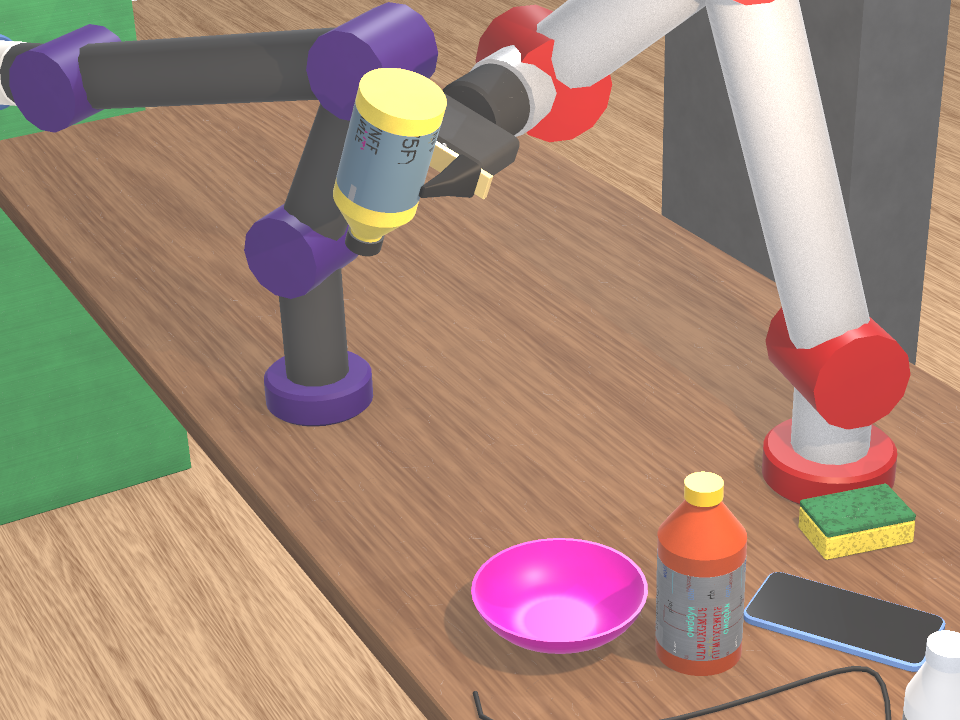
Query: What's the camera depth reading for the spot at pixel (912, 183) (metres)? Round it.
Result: 2.7 metres
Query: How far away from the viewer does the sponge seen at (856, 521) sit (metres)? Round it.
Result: 1.5 metres
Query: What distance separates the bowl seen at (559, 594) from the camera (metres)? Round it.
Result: 1.5 metres
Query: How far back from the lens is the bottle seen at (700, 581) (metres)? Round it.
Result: 1.4 metres
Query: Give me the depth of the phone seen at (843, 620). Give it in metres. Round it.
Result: 1.4 metres
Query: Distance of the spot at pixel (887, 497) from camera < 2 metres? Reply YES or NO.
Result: YES
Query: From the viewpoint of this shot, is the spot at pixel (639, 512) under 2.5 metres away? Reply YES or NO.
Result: YES
